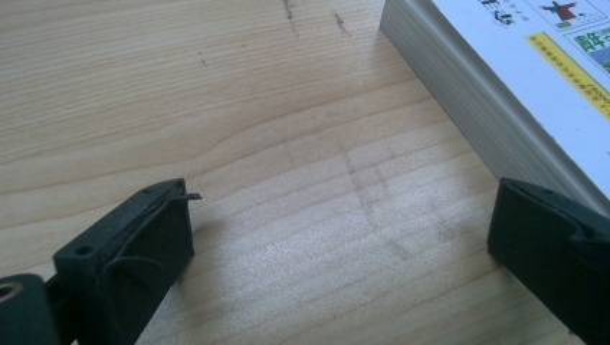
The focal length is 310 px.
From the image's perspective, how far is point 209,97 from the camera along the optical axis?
124mm

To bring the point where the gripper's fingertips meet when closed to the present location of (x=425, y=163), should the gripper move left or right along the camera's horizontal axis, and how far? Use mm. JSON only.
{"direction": "right", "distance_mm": 33}

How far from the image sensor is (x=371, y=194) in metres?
0.105

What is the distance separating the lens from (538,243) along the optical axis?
7.1cm

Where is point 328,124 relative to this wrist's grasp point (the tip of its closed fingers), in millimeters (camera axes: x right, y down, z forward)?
(-1, -26, 4)

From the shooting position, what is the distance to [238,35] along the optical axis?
0.140m

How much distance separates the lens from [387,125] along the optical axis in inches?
4.61

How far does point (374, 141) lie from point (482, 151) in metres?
0.037

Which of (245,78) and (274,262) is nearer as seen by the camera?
(274,262)

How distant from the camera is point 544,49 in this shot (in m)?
0.103

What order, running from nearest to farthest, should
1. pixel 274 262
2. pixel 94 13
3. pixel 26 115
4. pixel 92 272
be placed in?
pixel 92 272
pixel 274 262
pixel 26 115
pixel 94 13

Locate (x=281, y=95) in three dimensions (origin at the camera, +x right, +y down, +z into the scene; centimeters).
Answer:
(-1.0, -3.1, 12.4)

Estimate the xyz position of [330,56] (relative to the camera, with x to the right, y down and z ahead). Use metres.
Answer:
(0.011, -0.050, 0.133)

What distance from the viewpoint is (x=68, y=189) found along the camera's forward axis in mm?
108

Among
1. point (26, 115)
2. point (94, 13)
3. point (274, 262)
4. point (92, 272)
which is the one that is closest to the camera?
point (92, 272)

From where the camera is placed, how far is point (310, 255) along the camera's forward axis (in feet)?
0.317

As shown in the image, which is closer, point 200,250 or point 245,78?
point 200,250

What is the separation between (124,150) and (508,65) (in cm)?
13.4

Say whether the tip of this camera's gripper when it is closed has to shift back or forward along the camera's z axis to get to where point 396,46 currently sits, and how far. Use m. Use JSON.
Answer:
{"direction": "forward", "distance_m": 0.021}

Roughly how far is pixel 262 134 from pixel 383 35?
73 mm

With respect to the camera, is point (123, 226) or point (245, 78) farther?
point (245, 78)

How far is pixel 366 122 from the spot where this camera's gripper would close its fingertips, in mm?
30

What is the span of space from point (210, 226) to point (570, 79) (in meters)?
0.123

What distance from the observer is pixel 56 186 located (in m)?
0.108

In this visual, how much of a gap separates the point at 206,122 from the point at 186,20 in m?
0.060

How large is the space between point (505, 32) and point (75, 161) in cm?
15.8

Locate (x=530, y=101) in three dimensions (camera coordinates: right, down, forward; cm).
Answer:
(6.6, -2.1, 9.1)
